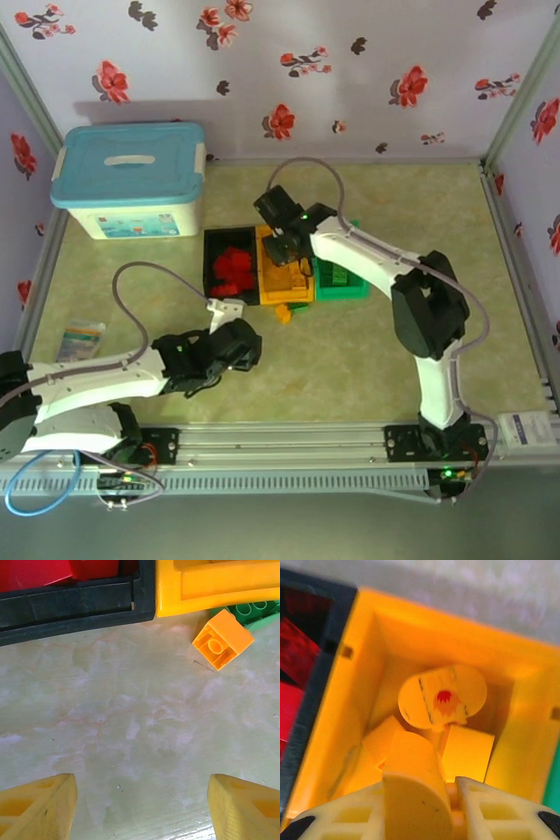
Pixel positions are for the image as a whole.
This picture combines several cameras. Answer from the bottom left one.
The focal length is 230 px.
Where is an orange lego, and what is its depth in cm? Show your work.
Position in the image: (222, 639)
Opposite edges: (204, 656), (239, 623)
Span in pixels = sqrt((239 - 204)^2 + (656 - 623)^2) = 48 px
True span ≈ 3.5 cm
Distance = focal length * true span / span in pixels = 230 * 3.5 / 48 = 16.8 cm
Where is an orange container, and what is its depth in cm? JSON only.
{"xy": [233, 586], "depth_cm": 16.0}
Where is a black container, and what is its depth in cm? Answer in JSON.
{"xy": [52, 612], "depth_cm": 13.6}
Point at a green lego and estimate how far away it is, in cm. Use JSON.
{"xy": [256, 611], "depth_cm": 18.0}
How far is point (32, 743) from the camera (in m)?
0.152
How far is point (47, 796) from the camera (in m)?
0.070
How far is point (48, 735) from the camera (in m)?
0.155
